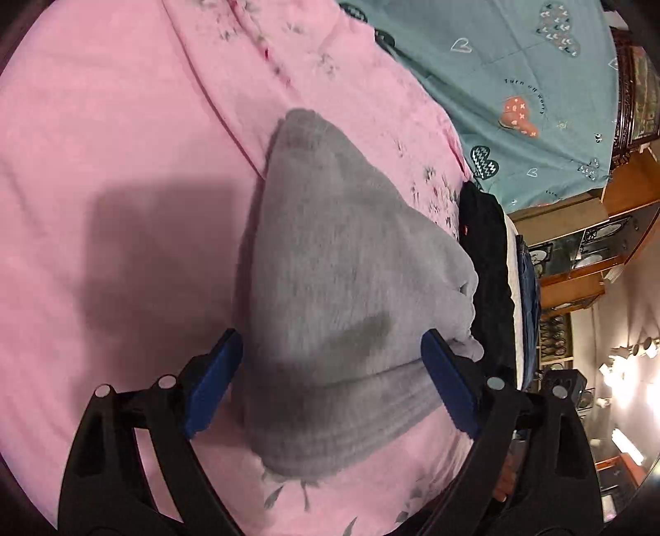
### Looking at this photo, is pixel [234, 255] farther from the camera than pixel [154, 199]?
Yes

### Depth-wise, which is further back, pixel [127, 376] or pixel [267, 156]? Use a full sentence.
Looking at pixel [127, 376] and pixel [267, 156], the one further back is pixel [267, 156].

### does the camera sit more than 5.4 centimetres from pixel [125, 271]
Yes

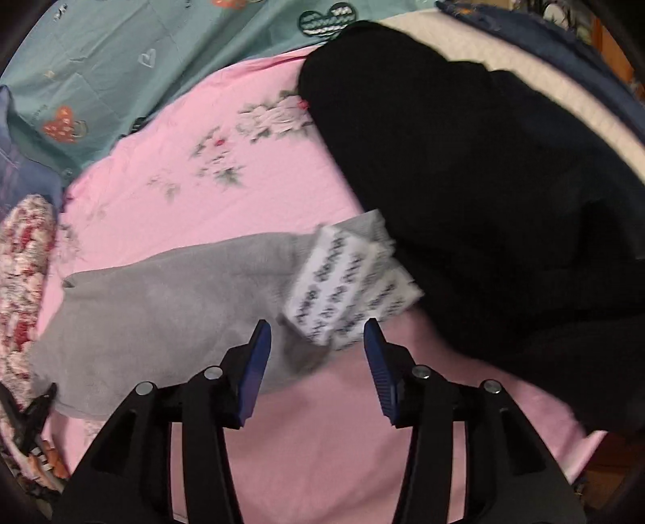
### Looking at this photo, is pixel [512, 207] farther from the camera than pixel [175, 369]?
No

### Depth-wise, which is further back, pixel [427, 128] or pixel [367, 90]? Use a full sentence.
Looking at pixel [427, 128] and pixel [367, 90], the one further back is pixel [367, 90].

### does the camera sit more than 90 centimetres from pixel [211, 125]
No

